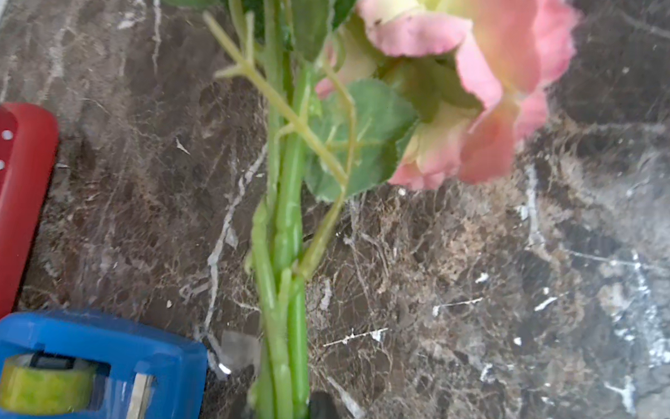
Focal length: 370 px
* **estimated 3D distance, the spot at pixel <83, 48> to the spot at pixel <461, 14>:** 340 millimeters
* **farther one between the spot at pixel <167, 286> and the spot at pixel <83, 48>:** the spot at pixel <83, 48>
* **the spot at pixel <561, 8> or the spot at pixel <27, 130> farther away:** the spot at pixel <27, 130>
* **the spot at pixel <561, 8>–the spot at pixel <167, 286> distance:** 228 millimeters
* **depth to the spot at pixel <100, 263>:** 243 millimeters
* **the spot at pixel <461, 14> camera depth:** 95 millimeters
